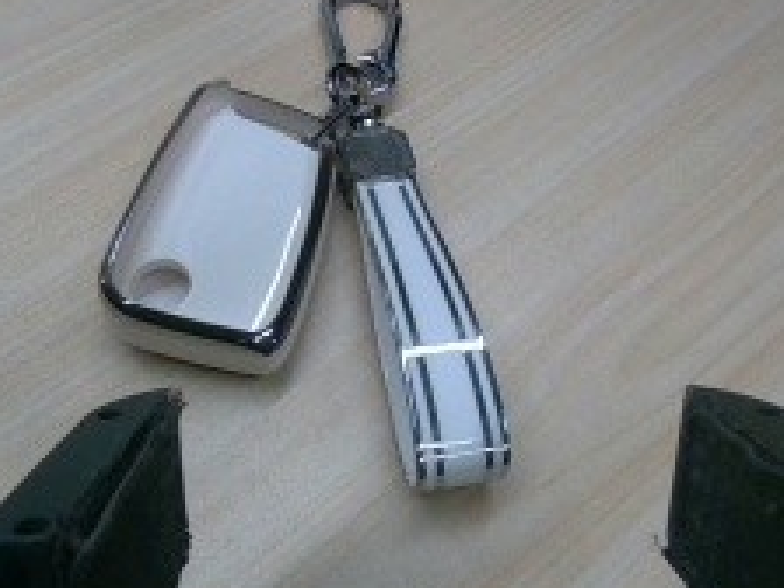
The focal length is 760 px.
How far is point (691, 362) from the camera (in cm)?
16.8
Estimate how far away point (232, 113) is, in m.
0.173
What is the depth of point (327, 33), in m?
0.202
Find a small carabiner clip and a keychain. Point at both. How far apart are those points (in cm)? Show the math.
Small carabiner clip: at (362, 75), depth ≈ 19.1 cm
Keychain: at (215, 250), depth ≈ 15.5 cm
Gap across the image ≈ 5.9 cm
Depth gap = 19.1 - 15.5 = 3.6 cm
Total distance = sqrt(gap across the image^2 + depth gap^2) = sqrt(5.9^2 + 3.6^2) = 6.9 cm
